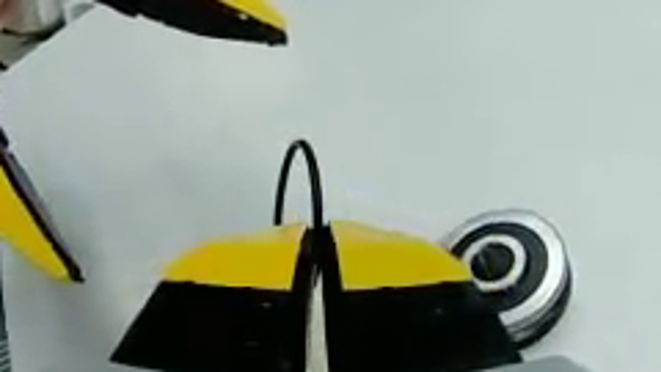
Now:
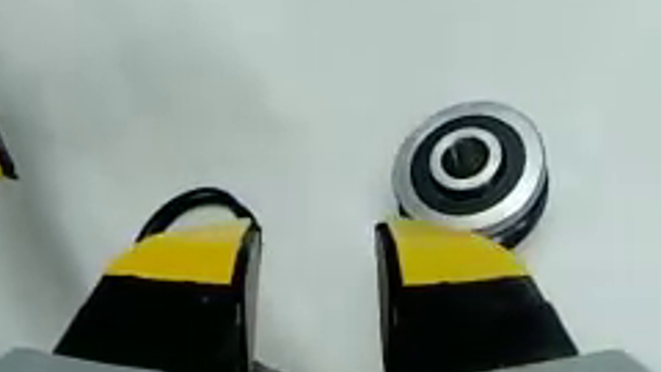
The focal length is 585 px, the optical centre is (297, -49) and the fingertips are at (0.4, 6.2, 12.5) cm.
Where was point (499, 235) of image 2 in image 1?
[526, 329]
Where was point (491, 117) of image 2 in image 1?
[515, 223]
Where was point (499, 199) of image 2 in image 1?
[525, 298]
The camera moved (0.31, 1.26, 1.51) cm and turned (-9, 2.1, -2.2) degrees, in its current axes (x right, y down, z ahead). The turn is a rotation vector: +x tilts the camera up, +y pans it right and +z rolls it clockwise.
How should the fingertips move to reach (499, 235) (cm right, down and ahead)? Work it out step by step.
Same point in image 1: (526, 329)
Lens distortion: too large to triangulate
Depth ≈ 12.8 cm
Right of the camera ≈ 5.0 cm
Down from the camera ≈ 7.1 cm
Offset = (right, down, depth) - fingertips = (5.0, 7.1, 12.8) - (0.4, 6.2, 12.5) = (4.6, 0.9, 0.3) cm
If I closed now, would that point be between the fingertips? maybe
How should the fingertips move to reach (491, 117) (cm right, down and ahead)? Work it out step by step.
Same point in image 1: (515, 223)
Lens distortion: too large to triangulate
Depth ≈ 15.1 cm
Right of the camera ≈ 5.4 cm
Down from the camera ≈ 4.6 cm
Offset = (right, down, depth) - fingertips = (5.4, 4.6, 15.1) - (0.4, 6.2, 12.5) = (5.0, -1.6, 2.6) cm
If I closed now, would that point be between the fingertips? no
